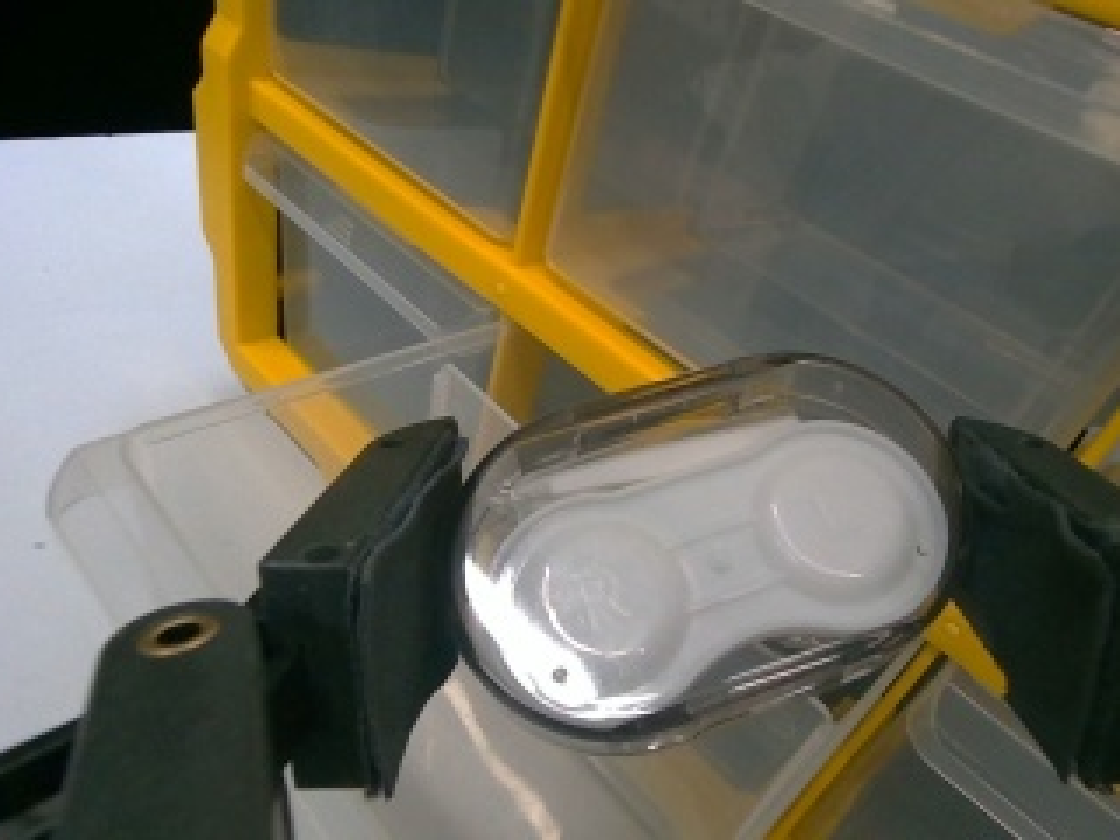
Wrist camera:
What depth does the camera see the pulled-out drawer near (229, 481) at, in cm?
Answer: 26 cm
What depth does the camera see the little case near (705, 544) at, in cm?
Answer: 7 cm
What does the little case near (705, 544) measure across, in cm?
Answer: 3 cm
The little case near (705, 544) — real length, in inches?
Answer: 2 in
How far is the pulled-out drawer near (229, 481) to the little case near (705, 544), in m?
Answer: 0.24 m
